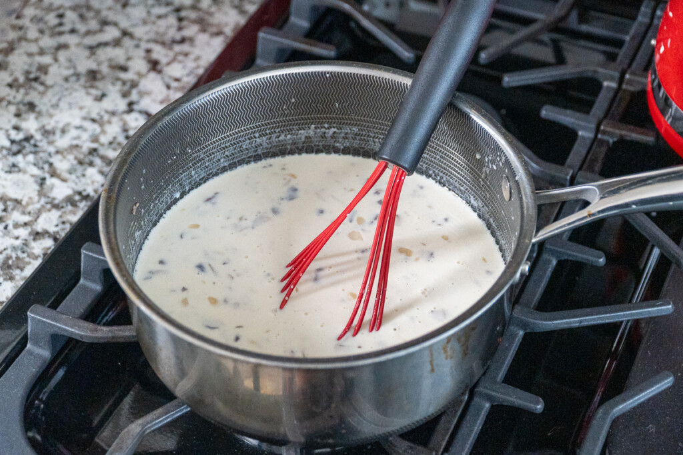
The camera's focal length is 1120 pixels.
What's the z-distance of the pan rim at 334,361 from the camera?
~597 millimetres
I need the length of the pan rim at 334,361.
~250 millimetres
